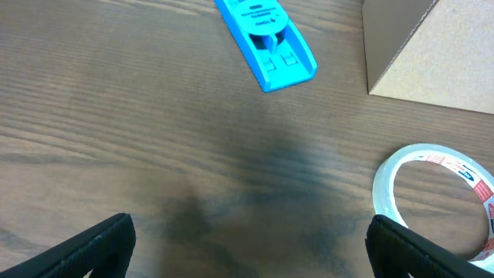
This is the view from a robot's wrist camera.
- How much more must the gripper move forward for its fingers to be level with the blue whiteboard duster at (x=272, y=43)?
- ~7 inches.
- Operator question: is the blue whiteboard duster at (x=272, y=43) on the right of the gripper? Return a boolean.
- True
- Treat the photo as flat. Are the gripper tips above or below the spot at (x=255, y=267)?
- Above.
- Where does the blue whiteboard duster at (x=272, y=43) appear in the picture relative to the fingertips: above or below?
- Above.
